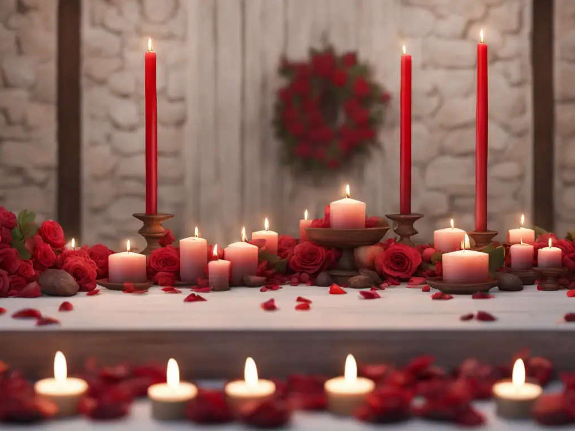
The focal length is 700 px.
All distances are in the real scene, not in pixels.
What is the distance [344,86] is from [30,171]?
174 centimetres

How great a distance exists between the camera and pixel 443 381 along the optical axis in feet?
3.36

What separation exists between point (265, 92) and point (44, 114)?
1.19 meters

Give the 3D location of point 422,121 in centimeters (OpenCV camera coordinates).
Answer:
(73, -51, 378)

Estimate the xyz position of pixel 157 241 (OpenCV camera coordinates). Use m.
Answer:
(-0.31, 0.06, 1.68)

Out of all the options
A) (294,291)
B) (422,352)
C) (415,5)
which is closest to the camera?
(422,352)

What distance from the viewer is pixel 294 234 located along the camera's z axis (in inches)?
151

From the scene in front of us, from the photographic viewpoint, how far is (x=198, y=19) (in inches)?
150

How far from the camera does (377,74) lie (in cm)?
378

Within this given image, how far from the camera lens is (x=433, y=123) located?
3778mm

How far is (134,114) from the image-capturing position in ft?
12.6

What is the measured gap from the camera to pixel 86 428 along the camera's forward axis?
0.92m

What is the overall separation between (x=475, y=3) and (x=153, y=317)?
124 inches

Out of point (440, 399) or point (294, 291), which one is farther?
point (294, 291)

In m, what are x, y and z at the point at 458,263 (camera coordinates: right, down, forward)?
(0.35, 0.10, 1.42)

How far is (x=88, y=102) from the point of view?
3.84 meters

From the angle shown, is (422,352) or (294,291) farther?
(294,291)

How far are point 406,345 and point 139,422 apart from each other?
414 millimetres

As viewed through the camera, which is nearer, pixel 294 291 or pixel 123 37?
pixel 294 291

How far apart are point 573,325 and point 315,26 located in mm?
2960

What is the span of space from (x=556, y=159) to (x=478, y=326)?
292 centimetres

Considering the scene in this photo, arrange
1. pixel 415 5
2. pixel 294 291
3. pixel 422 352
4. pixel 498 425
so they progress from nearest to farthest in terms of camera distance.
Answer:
1. pixel 498 425
2. pixel 422 352
3. pixel 294 291
4. pixel 415 5

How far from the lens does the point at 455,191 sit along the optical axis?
3.78m
